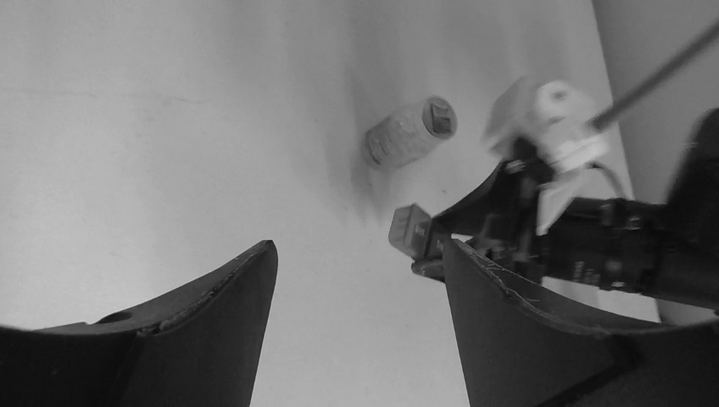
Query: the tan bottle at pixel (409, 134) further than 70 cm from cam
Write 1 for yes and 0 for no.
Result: 0
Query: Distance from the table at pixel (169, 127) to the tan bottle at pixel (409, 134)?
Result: 19.3 cm
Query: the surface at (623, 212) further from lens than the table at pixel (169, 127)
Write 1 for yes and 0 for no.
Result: 0
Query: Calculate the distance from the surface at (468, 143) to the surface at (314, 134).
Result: 20.7 cm
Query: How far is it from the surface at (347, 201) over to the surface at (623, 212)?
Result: 21.9 cm
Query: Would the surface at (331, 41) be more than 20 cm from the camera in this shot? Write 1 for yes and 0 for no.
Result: 1
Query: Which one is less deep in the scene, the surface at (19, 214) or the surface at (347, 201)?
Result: the surface at (19, 214)
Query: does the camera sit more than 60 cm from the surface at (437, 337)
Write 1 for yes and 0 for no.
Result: 0
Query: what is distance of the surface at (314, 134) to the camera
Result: 34.8 cm
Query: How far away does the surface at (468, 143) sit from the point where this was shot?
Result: 45.5 cm
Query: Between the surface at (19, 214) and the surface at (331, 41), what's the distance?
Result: 29.5 cm
